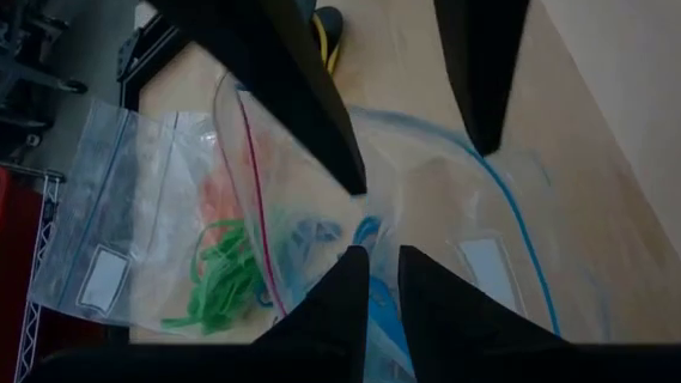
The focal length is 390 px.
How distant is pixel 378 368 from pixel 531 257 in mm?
110

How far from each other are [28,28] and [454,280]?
433.2cm

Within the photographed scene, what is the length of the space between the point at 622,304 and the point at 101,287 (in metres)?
0.332

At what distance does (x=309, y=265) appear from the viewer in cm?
28.8

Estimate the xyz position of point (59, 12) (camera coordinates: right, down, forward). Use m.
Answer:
(-2.561, -1.632, 3.590)

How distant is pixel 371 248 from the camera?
260 mm

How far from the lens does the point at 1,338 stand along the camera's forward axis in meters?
0.865

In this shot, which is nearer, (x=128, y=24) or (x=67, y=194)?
(x=67, y=194)

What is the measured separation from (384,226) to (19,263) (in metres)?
1.061

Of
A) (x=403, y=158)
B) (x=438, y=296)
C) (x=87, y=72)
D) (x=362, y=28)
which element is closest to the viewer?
(x=438, y=296)

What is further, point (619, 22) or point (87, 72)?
point (87, 72)

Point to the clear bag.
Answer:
(447, 251)

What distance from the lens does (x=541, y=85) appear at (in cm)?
21.6

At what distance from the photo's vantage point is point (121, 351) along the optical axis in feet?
0.117

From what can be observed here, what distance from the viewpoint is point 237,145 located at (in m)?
0.334

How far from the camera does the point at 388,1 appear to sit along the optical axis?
0.303 meters

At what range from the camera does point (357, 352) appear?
66 mm

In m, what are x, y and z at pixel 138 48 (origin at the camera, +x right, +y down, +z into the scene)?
(-0.279, -0.198, 0.542)
